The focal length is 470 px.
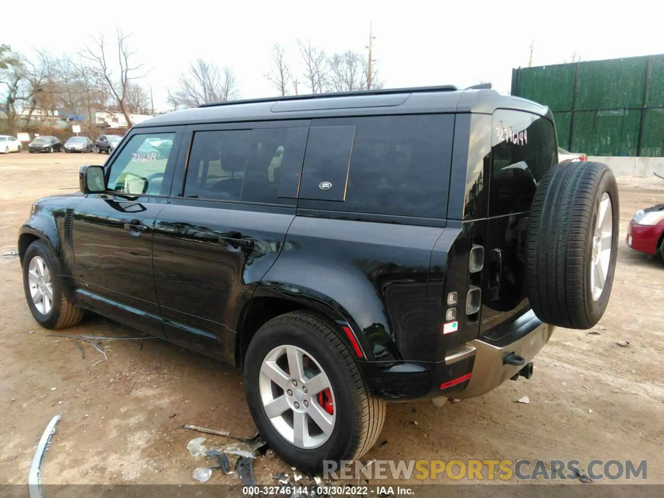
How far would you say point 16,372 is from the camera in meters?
3.79

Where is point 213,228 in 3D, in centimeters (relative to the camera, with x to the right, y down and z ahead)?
(-72, -12, 291)

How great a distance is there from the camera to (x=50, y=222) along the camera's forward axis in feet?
14.0

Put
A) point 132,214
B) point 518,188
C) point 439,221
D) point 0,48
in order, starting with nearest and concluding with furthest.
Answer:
point 439,221, point 518,188, point 132,214, point 0,48

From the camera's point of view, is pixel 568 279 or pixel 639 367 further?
pixel 639 367

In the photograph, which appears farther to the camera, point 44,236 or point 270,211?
point 44,236

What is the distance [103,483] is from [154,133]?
2404mm

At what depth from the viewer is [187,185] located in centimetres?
326

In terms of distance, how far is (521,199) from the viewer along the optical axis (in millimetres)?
2578

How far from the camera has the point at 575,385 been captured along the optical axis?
3.52 meters

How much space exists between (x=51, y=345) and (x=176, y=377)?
56.7 inches

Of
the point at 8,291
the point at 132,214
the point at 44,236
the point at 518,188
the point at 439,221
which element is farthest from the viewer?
the point at 8,291

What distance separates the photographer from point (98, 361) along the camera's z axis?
13.0 ft

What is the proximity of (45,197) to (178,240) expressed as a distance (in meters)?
2.27

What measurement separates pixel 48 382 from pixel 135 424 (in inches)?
41.7

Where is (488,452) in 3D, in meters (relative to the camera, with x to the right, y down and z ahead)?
(0.92, 1.20, 2.80)

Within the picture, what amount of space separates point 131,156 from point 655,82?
1970 cm

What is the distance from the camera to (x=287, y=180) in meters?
2.71

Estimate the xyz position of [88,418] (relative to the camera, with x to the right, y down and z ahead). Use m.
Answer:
(-1.61, 1.12, 3.14)

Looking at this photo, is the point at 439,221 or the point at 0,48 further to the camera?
the point at 0,48

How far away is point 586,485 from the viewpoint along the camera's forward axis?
2533mm

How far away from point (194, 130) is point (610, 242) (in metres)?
2.79

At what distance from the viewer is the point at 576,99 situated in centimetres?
1906
